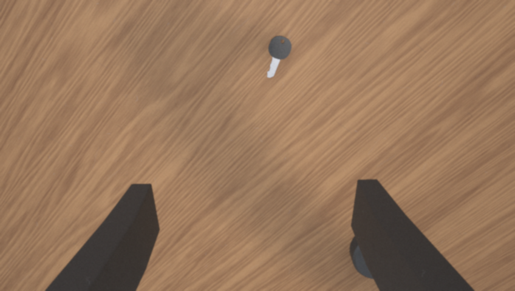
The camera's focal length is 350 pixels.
Query: How much should the hand move in the plane perpendicular to the gripper's axis to point right at pixel column 47, row 237? (Unit: millimetres) Just the number. Use signs: + is right and down.
Result: -266, 246
Query: Align with pixel column 8, row 120: left or right?
Result: left
Query: Which of pixel column 92, row 119 or the key located at column 278, row 52 is nearest the gripper's fingertips?
Result: key located at column 278, row 52
Query: How much more must the gripper move forward for its fingers to be level with pixel column 8, row 120? (Unit: millimetres) Just the number.
Result: 259
